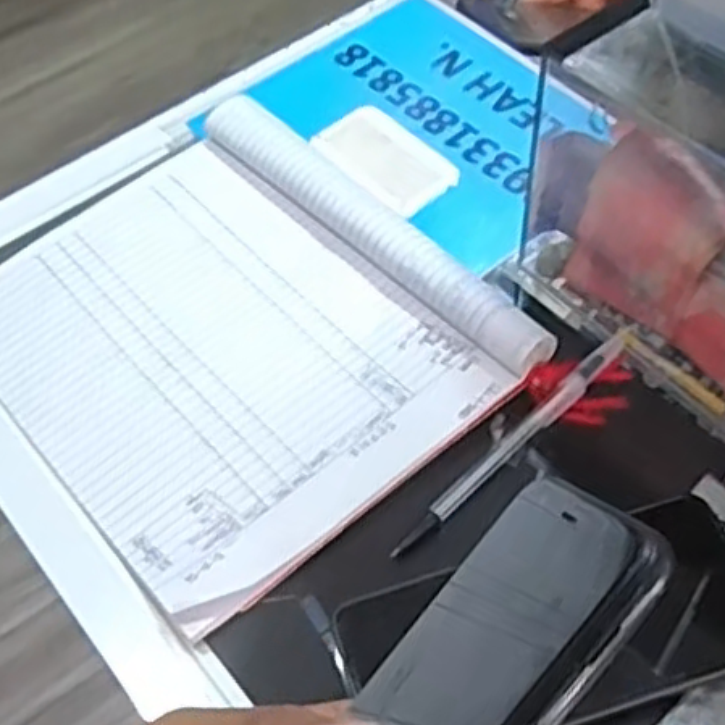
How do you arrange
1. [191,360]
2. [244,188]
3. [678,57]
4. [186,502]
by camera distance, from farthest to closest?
1. [244,188]
2. [191,360]
3. [186,502]
4. [678,57]

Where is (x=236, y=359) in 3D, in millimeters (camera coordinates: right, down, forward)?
(-63, -1, 483)

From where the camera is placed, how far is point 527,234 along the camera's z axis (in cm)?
49.2

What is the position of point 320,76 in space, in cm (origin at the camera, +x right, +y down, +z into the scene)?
(-2.6, -17.8, 62.1)

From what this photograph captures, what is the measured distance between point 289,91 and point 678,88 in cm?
29.4

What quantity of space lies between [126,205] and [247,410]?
0.160m

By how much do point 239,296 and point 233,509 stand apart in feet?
0.414

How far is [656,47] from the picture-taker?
1.306ft

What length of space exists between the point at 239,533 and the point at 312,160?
0.210m

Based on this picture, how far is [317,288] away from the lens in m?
0.507

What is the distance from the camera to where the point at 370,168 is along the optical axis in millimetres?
565

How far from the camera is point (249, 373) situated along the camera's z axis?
0.477 m

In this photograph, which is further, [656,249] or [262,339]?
[262,339]

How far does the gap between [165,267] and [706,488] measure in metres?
0.308

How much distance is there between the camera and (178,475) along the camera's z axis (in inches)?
17.48

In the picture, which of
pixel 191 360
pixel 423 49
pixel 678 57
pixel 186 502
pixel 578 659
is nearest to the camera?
pixel 578 659

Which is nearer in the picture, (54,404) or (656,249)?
(656,249)

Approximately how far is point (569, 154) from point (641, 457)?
165 mm

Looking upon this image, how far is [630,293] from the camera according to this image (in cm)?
45.2

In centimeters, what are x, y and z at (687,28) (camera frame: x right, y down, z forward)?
(13.0, -13.2, 39.5)

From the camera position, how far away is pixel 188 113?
0.603m

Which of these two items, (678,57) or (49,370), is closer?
(678,57)

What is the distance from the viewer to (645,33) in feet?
1.321
